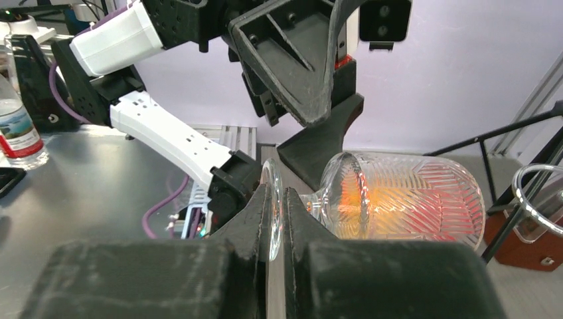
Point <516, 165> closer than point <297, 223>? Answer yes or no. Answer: no
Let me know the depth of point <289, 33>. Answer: 0.182 m
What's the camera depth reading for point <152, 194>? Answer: 0.558 m
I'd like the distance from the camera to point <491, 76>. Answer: 0.700 m
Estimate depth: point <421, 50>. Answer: 0.648 m
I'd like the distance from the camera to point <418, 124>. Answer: 0.776 m
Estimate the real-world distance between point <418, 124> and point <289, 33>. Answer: 0.697 m
